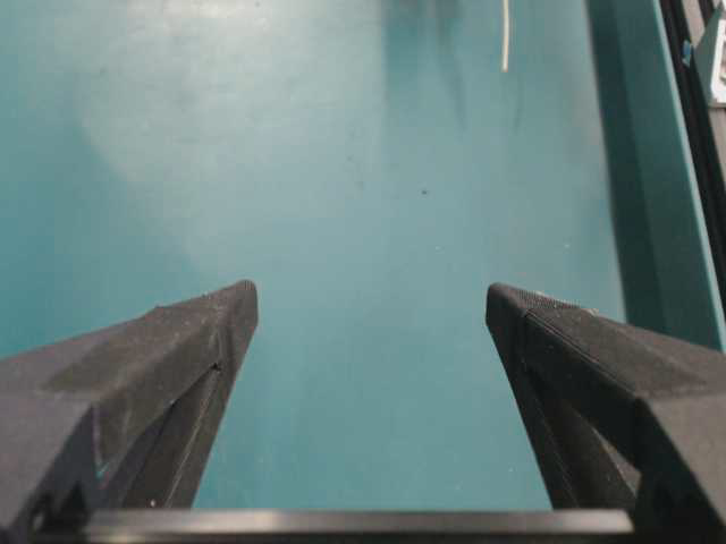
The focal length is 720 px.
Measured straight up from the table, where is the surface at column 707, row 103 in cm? Roughly 3.7 cm
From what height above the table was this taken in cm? Roughly 24.2 cm
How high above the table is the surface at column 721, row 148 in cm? Roughly 3.6 cm
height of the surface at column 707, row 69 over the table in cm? Roughly 4.2 cm
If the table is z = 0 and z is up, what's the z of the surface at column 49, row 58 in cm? Roughly 0.0 cm
